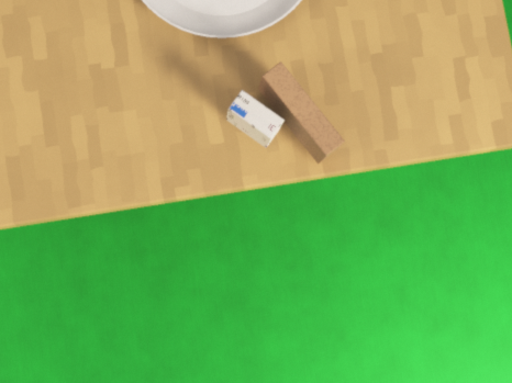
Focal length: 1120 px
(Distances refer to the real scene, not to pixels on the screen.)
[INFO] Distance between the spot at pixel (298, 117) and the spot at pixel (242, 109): 4.7 cm
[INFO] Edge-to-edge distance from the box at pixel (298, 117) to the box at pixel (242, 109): 0.9 cm
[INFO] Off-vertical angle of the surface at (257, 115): 90°
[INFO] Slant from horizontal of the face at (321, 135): 1°
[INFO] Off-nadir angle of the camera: 6°
